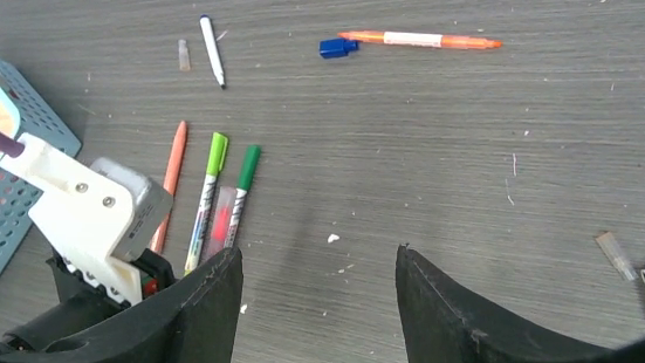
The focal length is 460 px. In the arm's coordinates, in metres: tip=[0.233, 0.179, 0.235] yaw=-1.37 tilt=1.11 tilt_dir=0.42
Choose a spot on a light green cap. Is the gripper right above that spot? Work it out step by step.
Light green cap: at (219, 142)
Where the gripper would land: (438, 273)
Offset right in the image ≈ -0.195 m
Offset up in the image ≈ 0.126 m
Image right, in the arm's axes = (cos(yaw), sin(yaw)) = (cos(-1.37), sin(-1.37)) = (0.199, -0.980)
Image up, in the arm's axes = (-sin(yaw), cos(yaw)) = (0.980, 0.199)
Move = offset right × image right + offset up × image up = -0.195 × (0.199, -0.980) + 0.126 × (0.980, 0.199) = (0.085, 0.216) m
New position = tip + move = (0.233, 0.179) + (0.085, 0.216) = (0.318, 0.395) m
Length of the move = √(0.085² + 0.216²) = 0.232 m
Lined up (within 0.02 m)? 0.232 ≥ 0.02, so no
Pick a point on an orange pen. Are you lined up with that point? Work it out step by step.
Orange pen: at (404, 39)
Where the gripper would land: (438, 273)
Offset right in the image ≈ -0.014 m
Offset up in the image ≈ 0.191 m
Image right, in the arm's axes = (cos(yaw), sin(yaw)) = (cos(-1.37), sin(-1.37)) = (0.199, -0.980)
Image up, in the arm's axes = (-sin(yaw), cos(yaw)) = (0.980, 0.199)
Move = offset right × image right + offset up × image up = -0.014 × (0.199, -0.980) + 0.191 × (0.980, 0.199) = (0.184, 0.052) m
New position = tip + move = (0.233, 0.179) + (0.184, 0.052) = (0.417, 0.231) m
Length of the move = √(0.184² + 0.052²) = 0.191 m
Lined up (within 0.02 m)? 0.191 ≥ 0.02, so no
